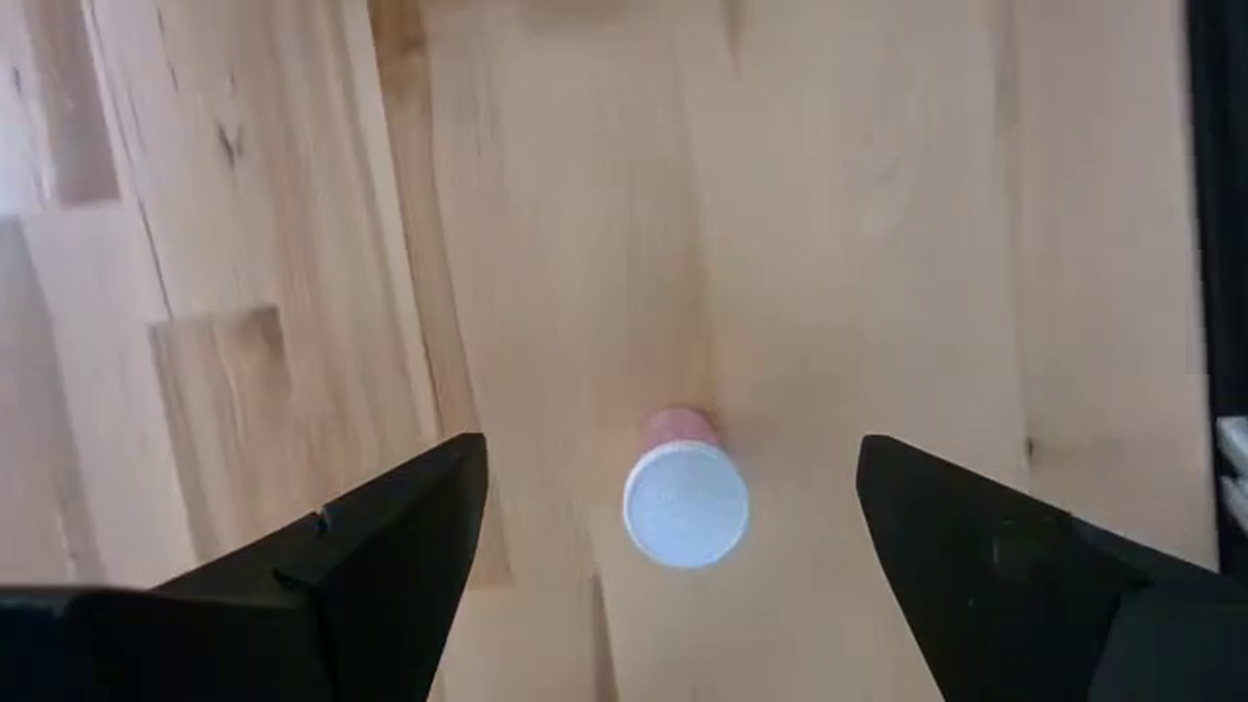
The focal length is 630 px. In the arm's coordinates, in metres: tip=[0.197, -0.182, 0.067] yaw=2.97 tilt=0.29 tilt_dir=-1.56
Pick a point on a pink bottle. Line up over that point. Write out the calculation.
Pink bottle: pixel (681, 486)
Spot straight below the gripper: (677, 405)
Gap right in the picture ≈ 0.000 m
Gap up in the picture ≈ -0.009 m
Picture right, in the arm's axes = (cos(yaw), sin(yaw)) = (cos(2.97), sin(2.97)) = (-0.985, 0.171)
Picture up, in the arm's axes = (-sin(yaw), cos(yaw)) = (-0.171, -0.985)
Move = gap right × picture right + gap up × picture up = 0.000 × (-0.985, 0.171) + (-0.009) × (-0.171, -0.985) = (0.002, 0.009) m
Goal = tip + move = (0.197, -0.182) + (0.002, 0.009) = (0.199, -0.173) m
Length of the move = √(0.002² + 0.009²) = 0.009 m
Already lined up (within 0.02 m)? 0.009 < 0.02, so yes
